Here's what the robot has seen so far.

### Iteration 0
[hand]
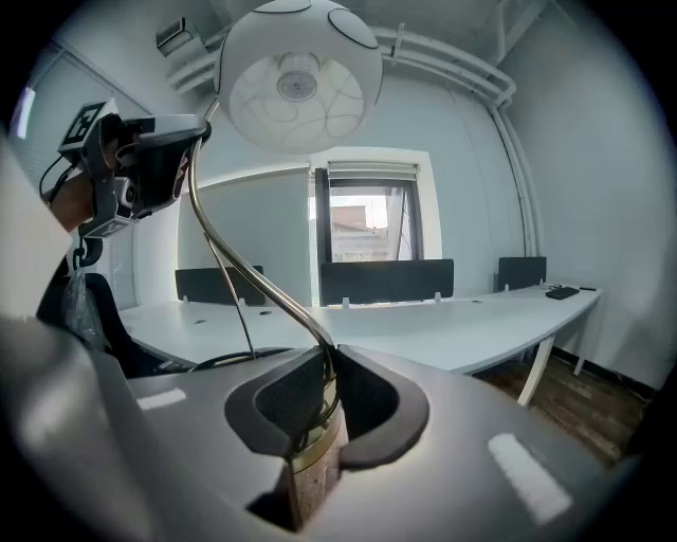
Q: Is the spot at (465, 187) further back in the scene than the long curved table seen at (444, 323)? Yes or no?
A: yes
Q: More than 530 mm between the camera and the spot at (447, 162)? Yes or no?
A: yes
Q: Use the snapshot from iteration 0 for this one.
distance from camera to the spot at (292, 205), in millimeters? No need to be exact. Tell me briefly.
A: Somewhere near 1041 mm.

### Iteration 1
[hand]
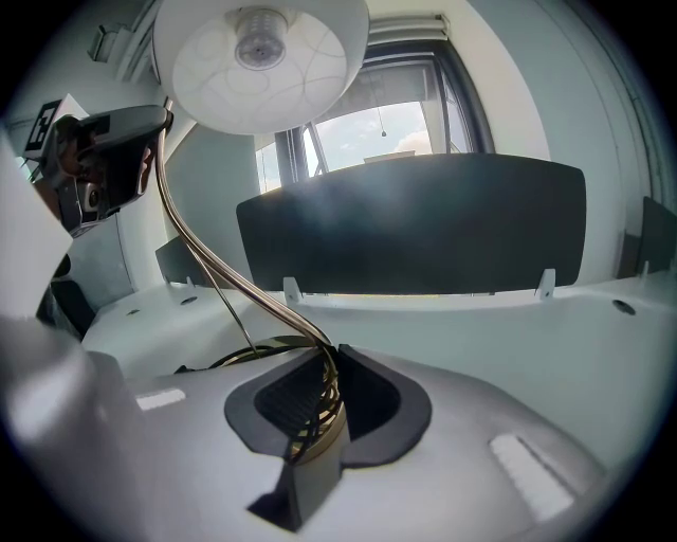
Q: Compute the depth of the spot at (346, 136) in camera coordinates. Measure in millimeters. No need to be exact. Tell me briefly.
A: Looks like 601 mm.
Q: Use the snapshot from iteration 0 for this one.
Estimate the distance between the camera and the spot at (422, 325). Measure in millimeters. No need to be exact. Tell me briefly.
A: About 558 mm from the camera.
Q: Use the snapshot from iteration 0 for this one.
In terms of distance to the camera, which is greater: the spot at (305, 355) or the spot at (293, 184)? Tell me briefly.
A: My answer is the spot at (293, 184).
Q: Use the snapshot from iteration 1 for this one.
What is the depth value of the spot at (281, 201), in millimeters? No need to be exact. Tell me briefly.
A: It's roughly 299 mm from the lens.
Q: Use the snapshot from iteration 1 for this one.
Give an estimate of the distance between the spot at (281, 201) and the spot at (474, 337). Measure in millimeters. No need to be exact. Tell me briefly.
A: Somewhere around 397 mm.
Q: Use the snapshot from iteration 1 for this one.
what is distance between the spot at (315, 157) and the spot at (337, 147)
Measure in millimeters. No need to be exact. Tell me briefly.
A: ~113 mm
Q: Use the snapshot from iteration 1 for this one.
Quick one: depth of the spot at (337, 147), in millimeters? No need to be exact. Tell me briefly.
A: 627 mm.
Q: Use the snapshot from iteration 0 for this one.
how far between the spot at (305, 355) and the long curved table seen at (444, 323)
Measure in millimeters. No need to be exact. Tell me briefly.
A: It comes to 661 mm.
